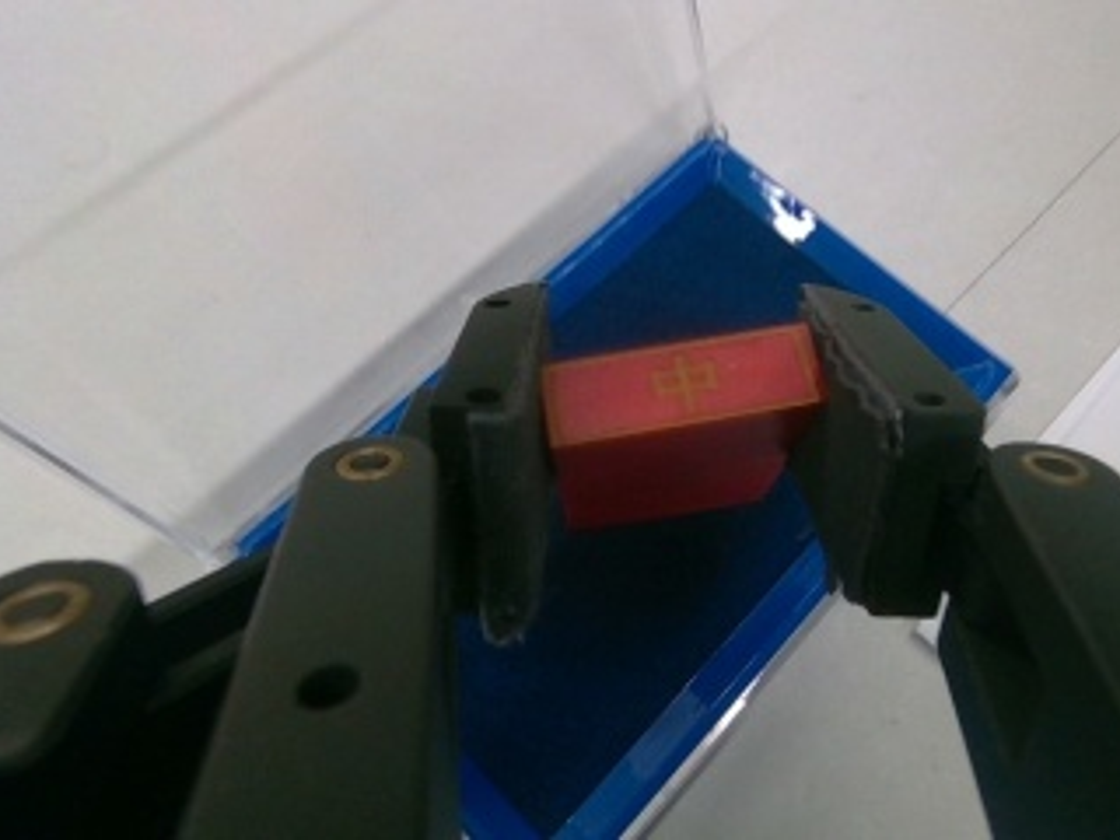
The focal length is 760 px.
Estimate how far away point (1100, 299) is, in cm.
17.7
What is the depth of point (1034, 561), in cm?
6.4
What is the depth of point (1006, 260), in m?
0.18
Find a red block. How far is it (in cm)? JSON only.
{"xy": [677, 418], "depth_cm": 9.4}
